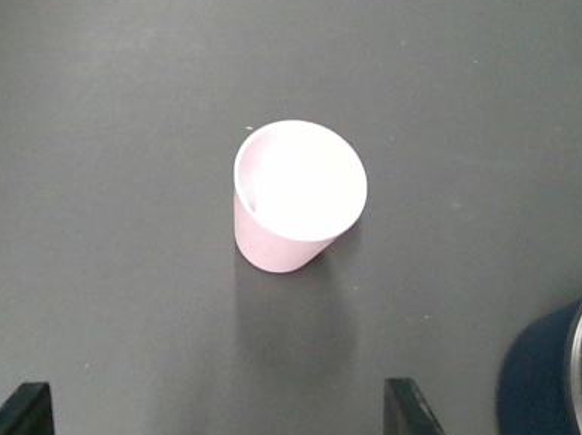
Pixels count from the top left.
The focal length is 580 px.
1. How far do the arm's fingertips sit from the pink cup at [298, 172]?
The fingertips are 216 millimeters from the pink cup at [298, 172].
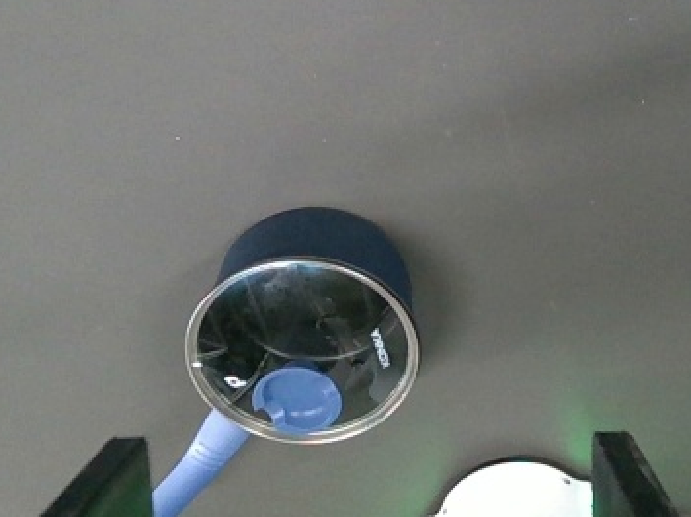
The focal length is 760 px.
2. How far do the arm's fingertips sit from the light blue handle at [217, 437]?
The fingertips are 413 millimeters from the light blue handle at [217, 437].
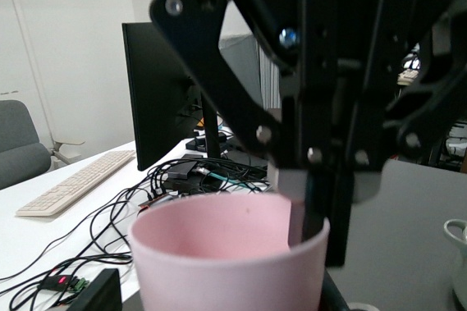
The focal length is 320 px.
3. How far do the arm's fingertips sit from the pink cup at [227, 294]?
The fingertips are 71 millimeters from the pink cup at [227, 294].
